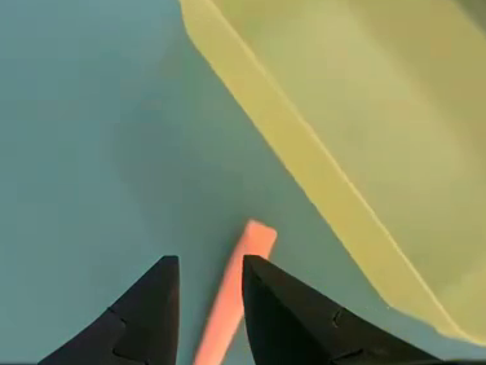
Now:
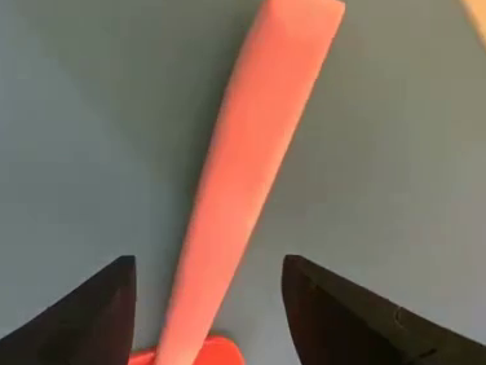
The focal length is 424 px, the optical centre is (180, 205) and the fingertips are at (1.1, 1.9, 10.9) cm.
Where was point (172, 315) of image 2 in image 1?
out of view
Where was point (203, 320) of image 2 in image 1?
out of view
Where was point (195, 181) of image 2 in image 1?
[211, 301]
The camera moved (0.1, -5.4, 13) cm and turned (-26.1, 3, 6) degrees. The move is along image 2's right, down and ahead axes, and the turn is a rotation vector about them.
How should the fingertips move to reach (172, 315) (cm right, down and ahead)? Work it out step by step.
Same point in image 1: out of view, so can't triangulate
Estimated depth ≈ 11.6 cm
Right of the camera = (x - centre x) × depth / focal length = (172 - 180) × 11.6 / 424 = -0.2 cm
Down from the camera = (y - centre y) × depth / focal length = (315 - 205) × 11.6 / 424 = 3.0 cm
Offset = (right, down, depth) - fingertips = (-0.2, 3.0, 11.6) - (1.1, 1.9, 10.9) = (-1.3, 1.1, 0.7) cm
Would the fingertips close on that exact spot? maybe
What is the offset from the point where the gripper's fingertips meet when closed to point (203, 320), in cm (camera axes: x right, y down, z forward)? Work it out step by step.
Same point in image 1: out of view, so can't triangulate
Estimated depth ≈ 11.7 cm
Right of the camera = (x - centre x) × depth / focal length = (203 - 180) × 11.7 / 424 = 0.6 cm
Down from the camera = (y - centre y) × depth / focal length = (320 - 205) × 11.7 / 424 = 3.2 cm
Offset = (right, down, depth) - fingertips = (0.6, 3.2, 11.7) - (1.1, 1.9, 10.9) = (-0.5, 1.3, 0.8) cm
Would the fingertips close on that exact spot? maybe
